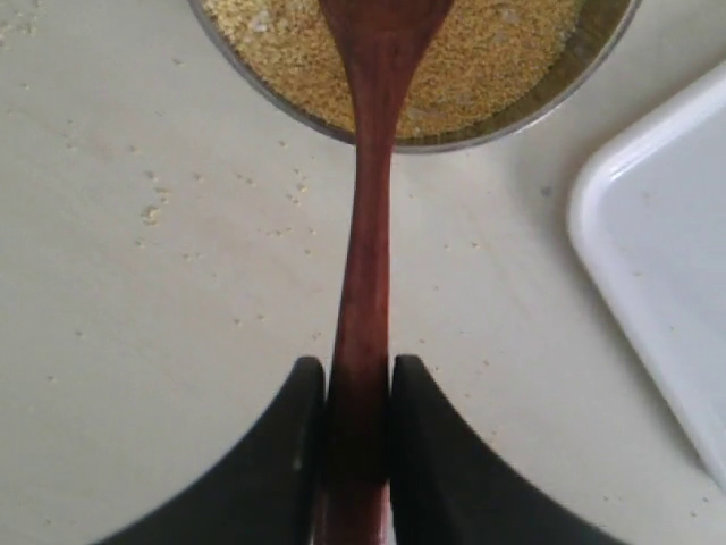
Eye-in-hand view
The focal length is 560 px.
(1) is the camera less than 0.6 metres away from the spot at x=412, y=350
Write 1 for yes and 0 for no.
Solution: 1
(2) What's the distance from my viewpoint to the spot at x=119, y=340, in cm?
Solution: Roughly 23.0 centimetres
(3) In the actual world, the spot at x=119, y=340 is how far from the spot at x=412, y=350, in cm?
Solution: Roughly 12.2 centimetres
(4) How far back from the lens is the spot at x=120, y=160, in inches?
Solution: Roughly 8.6 inches
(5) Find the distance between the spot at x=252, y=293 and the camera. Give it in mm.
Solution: Roughly 232 millimetres
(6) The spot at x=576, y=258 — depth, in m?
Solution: Roughly 0.243 metres
